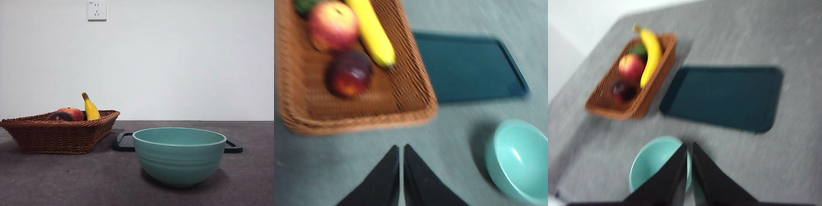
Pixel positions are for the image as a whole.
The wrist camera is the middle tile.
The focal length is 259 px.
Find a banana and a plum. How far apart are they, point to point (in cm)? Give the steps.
Banana: pixel (364, 12), depth: about 40.8 cm
Plum: pixel (350, 74), depth: about 32.5 cm
Offset across the image: about 10.2 cm
Depth offset = 40.8 - 32.5 = 8.3 cm
Total distance = sqrt(offset across the image^2 + depth offset^2) = sqrt(10.2^2 + 8.3^2) = 13.2 cm
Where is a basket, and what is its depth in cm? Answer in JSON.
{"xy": [291, 119], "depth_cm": 27.2}
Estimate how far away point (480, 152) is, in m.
0.421
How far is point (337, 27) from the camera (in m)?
0.349
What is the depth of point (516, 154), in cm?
43.6
